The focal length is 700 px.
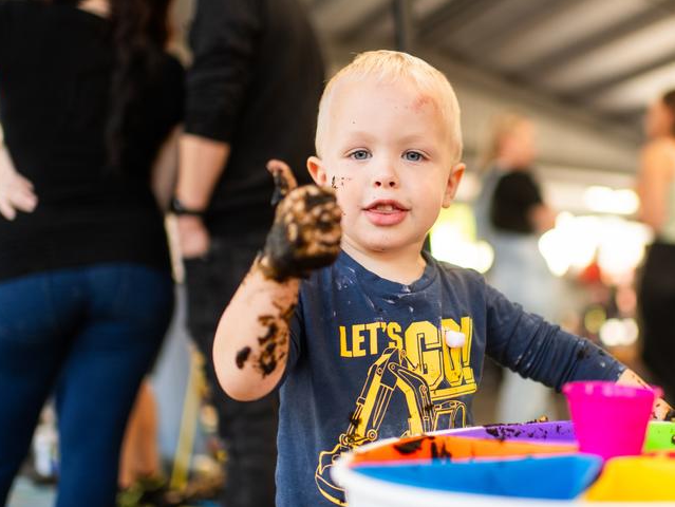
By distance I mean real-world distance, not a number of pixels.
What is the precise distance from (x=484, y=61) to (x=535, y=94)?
1.14 m

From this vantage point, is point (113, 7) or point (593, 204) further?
point (593, 204)

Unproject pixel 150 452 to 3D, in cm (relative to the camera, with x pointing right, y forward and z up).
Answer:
(-58, 216, -62)

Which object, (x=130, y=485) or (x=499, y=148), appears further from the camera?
(x=499, y=148)

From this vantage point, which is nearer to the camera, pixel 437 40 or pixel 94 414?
pixel 94 414

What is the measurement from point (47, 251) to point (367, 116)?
0.59 metres

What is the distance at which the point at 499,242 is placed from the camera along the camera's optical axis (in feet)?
8.63

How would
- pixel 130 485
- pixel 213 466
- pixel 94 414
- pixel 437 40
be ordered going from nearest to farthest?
pixel 94 414 < pixel 130 485 < pixel 213 466 < pixel 437 40

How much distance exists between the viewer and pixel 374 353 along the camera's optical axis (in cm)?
68

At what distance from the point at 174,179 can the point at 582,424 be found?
89 centimetres

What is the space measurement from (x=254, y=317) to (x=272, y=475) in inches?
29.9

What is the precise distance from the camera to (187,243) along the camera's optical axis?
3.96 ft

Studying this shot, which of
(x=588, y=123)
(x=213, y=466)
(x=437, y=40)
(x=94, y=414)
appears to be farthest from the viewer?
(x=588, y=123)

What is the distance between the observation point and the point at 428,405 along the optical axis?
69cm

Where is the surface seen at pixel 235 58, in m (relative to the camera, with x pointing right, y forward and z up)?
(-0.17, 1.13, 0.32)

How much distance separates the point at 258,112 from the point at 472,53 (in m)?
6.51

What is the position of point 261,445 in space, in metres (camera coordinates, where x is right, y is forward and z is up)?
(-0.13, 1.22, -0.33)

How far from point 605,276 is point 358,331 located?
7.28 meters

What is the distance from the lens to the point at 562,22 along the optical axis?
607 centimetres

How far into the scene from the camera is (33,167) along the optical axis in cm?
107

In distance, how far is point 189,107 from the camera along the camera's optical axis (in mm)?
1152

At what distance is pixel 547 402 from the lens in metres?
3.38

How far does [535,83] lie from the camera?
8036mm
